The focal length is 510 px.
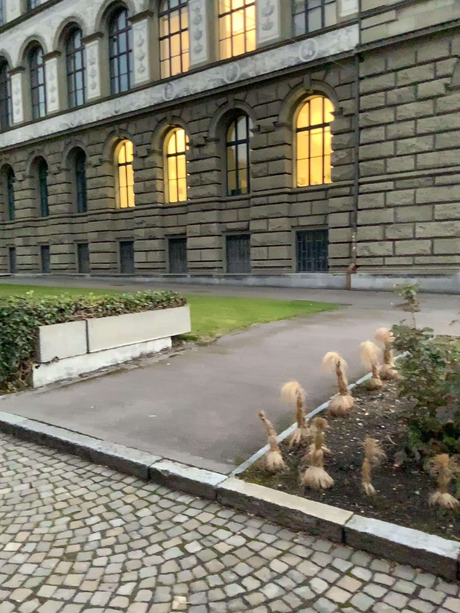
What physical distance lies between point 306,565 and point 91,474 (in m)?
1.78

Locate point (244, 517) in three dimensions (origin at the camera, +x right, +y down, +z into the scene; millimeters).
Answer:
(89, 1263, 2943)

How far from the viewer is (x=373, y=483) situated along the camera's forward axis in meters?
3.03

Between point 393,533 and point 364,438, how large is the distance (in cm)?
94

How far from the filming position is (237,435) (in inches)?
157

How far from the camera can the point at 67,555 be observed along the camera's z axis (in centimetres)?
264

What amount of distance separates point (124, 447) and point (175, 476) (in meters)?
0.58

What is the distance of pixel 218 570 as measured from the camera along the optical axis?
248 centimetres

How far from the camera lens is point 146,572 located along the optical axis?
248 cm

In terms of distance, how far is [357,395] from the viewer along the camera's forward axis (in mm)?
4406

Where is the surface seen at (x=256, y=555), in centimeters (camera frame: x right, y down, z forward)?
(14, 130, 258)

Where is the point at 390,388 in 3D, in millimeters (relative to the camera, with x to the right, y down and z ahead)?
(1375, 751, 4316)

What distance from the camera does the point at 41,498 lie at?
3281 mm

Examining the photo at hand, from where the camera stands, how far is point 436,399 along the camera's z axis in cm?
316

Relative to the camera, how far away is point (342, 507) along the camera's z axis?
2.83 m
